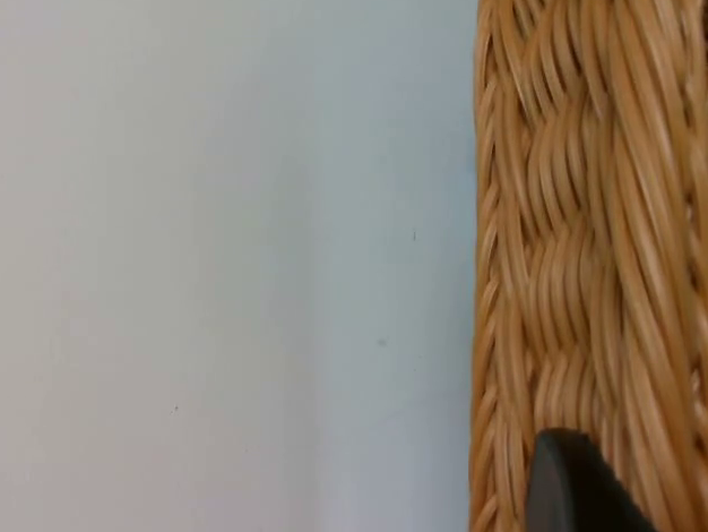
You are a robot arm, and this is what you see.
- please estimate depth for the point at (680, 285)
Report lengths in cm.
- 10.1cm.
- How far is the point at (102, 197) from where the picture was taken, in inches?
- I'd estimate 12.2in.
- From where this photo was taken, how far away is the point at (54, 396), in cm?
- It's 27.7cm away.
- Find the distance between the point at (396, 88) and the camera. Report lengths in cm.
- Maybe 45.2cm.
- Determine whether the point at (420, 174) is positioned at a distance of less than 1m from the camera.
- yep
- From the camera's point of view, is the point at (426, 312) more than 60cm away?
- nope
